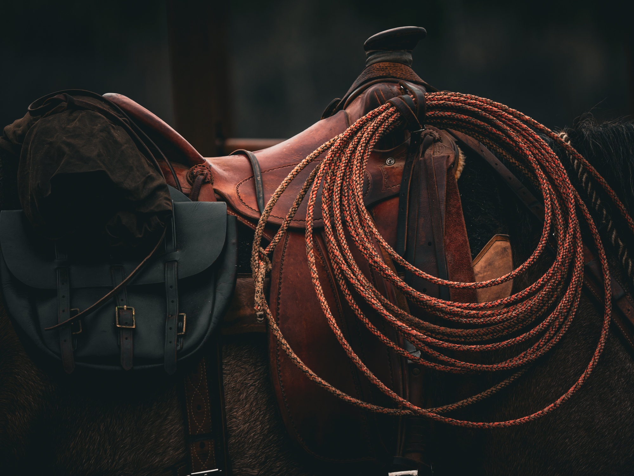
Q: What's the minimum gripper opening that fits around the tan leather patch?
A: 6.5 cm
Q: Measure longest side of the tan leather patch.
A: 10.8 cm
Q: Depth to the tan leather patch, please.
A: 77.2 cm
